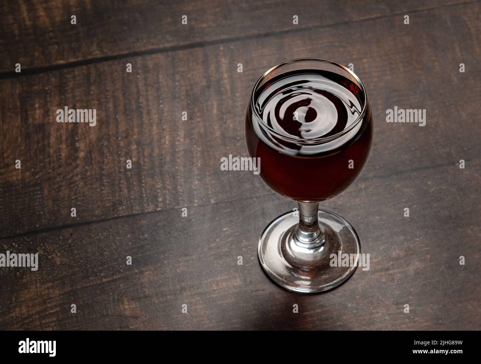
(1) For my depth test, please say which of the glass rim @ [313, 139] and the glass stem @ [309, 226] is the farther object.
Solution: the glass stem
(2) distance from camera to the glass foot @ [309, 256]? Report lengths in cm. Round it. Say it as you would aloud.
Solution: fifty-six centimetres
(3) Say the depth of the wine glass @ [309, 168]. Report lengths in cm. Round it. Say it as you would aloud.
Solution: forty-seven centimetres
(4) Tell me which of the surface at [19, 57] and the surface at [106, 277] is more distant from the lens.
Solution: the surface at [19, 57]
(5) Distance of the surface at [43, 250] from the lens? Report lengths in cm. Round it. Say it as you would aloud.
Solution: fifty-six centimetres
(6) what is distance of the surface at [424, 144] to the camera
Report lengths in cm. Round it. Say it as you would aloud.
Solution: fifty-eight centimetres
